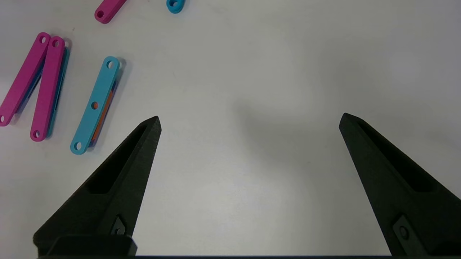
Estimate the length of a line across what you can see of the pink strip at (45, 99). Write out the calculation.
Real size ≈ 12.8 cm
Edges: (37, 141), (58, 37)
Apparent size = √((58 - 37)² + (141 - 37)²) = 106 px
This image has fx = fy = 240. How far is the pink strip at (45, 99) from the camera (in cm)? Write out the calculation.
Distance = focal length · real size / apparent size = 240 · 12.8 / 106 = 29.0 cm
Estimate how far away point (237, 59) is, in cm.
25.0
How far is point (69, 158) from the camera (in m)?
0.280
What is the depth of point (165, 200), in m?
0.253
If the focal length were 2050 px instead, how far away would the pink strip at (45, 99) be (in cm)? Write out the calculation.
Distance = focal length · real size / apparent size = 2050 · 12.8 / 106 = 247.5 cm
